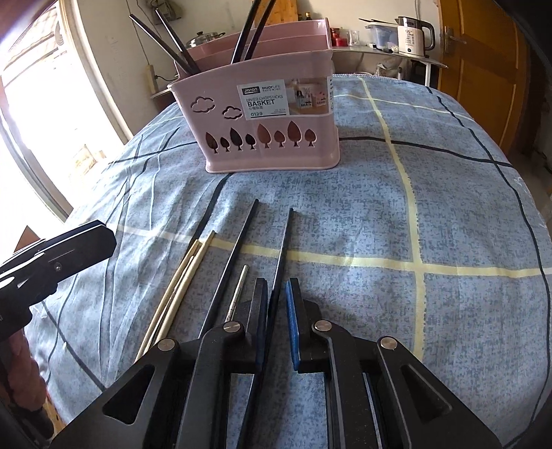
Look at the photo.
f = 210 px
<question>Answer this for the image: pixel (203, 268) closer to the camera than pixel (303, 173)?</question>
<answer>Yes.</answer>
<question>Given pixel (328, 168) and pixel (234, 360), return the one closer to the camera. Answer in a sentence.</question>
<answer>Comparing how far pixel (328, 168) and pixel (234, 360) are from the camera, the nearer is pixel (234, 360).</answer>
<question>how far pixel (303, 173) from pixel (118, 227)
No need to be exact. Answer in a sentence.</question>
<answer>The estimated distance from pixel (118, 227) to pixel (303, 173) is 9in.</answer>
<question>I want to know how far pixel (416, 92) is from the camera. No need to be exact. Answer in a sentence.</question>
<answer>Pixel (416, 92) has a depth from the camera of 12in.</answer>
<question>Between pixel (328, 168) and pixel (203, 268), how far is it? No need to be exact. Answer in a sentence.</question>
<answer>The vector from pixel (203, 268) to pixel (328, 168) has a length of 6in.</answer>
